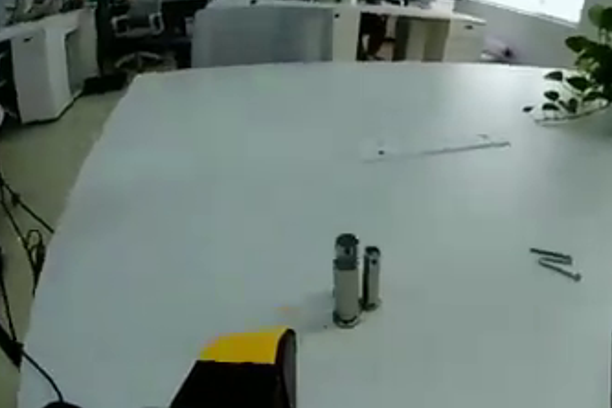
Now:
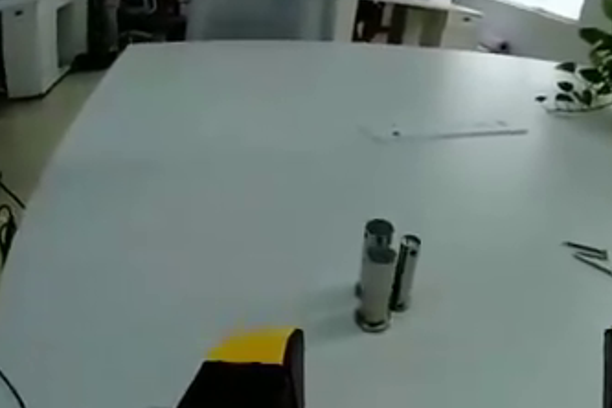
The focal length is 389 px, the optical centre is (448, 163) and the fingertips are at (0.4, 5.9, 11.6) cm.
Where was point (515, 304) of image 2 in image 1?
[481, 306]
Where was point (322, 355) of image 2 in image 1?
[308, 351]
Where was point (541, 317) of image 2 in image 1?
[505, 318]
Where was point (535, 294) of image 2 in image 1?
[501, 298]
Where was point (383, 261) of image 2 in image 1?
[349, 269]
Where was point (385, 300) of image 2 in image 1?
[355, 301]
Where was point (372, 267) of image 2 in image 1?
[341, 274]
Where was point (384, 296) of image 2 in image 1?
[354, 297]
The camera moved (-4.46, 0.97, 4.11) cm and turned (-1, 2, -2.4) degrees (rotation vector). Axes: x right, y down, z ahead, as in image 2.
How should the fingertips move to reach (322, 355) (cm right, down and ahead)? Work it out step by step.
In image 1: (308, 351)
Lens distortion: too large to triangulate
Depth ≈ 22.0 cm
Right of the camera ≈ -8.1 cm
Down from the camera ≈ 12.4 cm
From the fingertips = (right, down, depth) - fingertips = (-8.1, 12.4, 22.0) - (0.4, 5.9, 11.6) = (-8.5, 6.5, 10.4) cm
Between the fingers? no
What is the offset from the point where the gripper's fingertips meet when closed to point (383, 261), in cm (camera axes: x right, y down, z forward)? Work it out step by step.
In image 1: (349, 269)
Lens distortion: small
Without the rotation = (349, 269) rotated by (1, -2, 2.4) degrees = (331, 258)
Disparity in x = 331 - 383 = -52 px
Pixels from centre = 331 - 448 = -117 px
Depth = (focal length × move right - pixels from centre × move ahead) / disparity = (389 × (-4.46) - (-117) × 4.11) / (-52) = (-1734.94 - (-480.87)) / (-52) = -1254.07 / (-52) = 24.1 cm
Right of the camera ≈ -4.1 cm
Down from the camera ≈ 6.2 cm
From the fingertips = (right, down, depth) - fingertips = (-4.1, 6.2, 24.1) - (0.4, 5.9, 11.6) = (-4.5, 0.3, 12.5) cm
Between the fingers? no
